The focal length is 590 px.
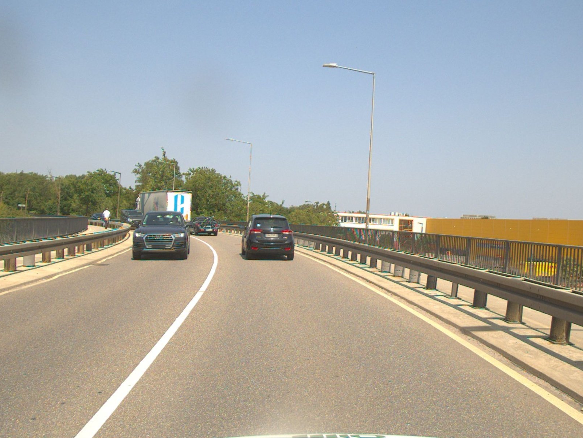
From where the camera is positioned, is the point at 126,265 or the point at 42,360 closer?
the point at 42,360

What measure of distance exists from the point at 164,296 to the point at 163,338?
13.2ft

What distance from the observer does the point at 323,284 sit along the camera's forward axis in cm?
1382

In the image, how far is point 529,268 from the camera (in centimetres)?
1368

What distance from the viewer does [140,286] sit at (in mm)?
13093

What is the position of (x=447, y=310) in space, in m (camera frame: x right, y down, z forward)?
(2.56, 1.42, 9.58)

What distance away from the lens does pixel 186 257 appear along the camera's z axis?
21.7 metres

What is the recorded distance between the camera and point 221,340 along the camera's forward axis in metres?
7.46

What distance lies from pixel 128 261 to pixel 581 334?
15691 mm

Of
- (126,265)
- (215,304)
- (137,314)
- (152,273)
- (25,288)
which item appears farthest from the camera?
(126,265)

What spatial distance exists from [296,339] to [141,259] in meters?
14.5

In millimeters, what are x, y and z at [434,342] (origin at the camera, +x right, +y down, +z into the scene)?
(1786, 1467, 7284)

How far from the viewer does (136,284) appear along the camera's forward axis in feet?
44.8

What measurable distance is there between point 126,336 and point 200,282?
635 cm

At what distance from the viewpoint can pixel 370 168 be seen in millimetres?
29479

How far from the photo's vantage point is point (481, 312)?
920 cm

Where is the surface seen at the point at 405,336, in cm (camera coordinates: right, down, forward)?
(152, 149, 781)

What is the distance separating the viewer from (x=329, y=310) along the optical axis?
10055 millimetres

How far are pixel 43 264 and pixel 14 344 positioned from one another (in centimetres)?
1030

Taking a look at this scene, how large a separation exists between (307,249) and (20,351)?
20353 mm

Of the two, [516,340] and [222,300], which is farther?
[222,300]

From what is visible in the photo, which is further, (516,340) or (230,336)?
(230,336)

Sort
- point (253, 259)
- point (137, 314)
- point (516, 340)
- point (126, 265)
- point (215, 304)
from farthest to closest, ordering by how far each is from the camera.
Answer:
point (253, 259), point (126, 265), point (215, 304), point (137, 314), point (516, 340)
